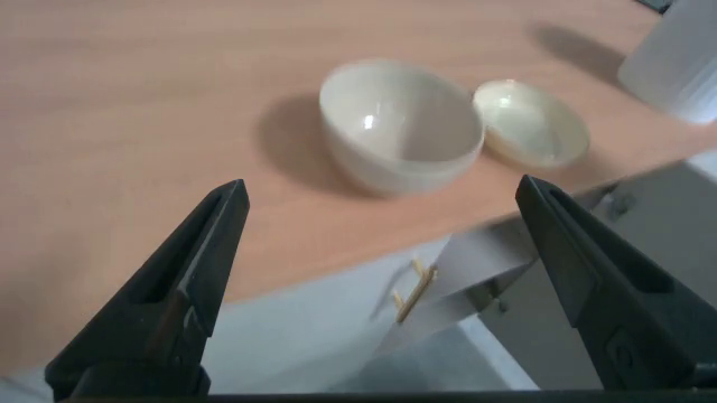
Question: Which of the spot at pixel (520, 18) and the white ribbed container at pixel (678, 50) is at the front, depth-wise?
Answer: The white ribbed container at pixel (678, 50)

Question: State how much farther from the camera the spot at pixel (499, 287) is than the shallower cream bowl at pixel (532, 121).
Answer: 434 millimetres

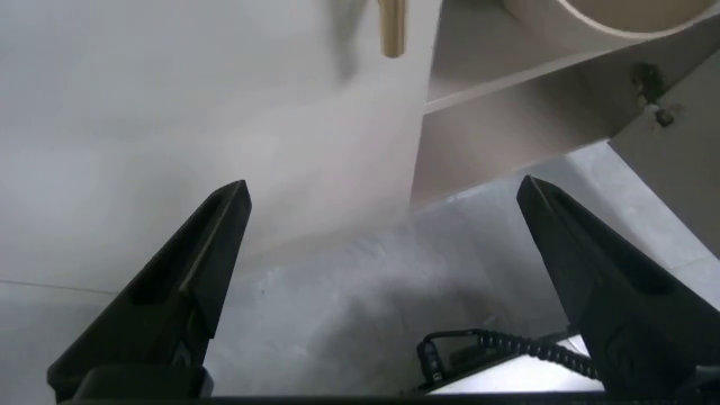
Question: Which of the spot at pixel (597, 169) and the spot at pixel (394, 204) is at the front, depth-wise?
Answer: The spot at pixel (394, 204)

Question: State how much farther from the camera the spot at pixel (387, 246) is than the spot at pixel (495, 71).
Answer: 356 millimetres

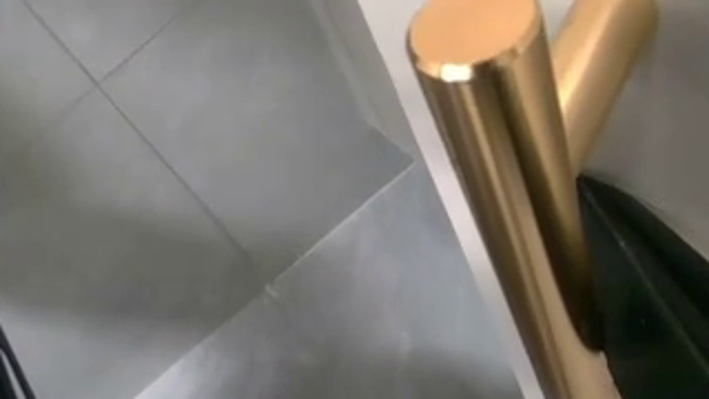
Question: Which of the spot at pixel (371, 329) and the spot at pixel (213, 41) is at the front, depth-wise?
Answer: The spot at pixel (213, 41)

Question: State how much farther from the camera the spot at pixel (351, 91) is than the spot at pixel (1, 58).
Answer: 216 millimetres

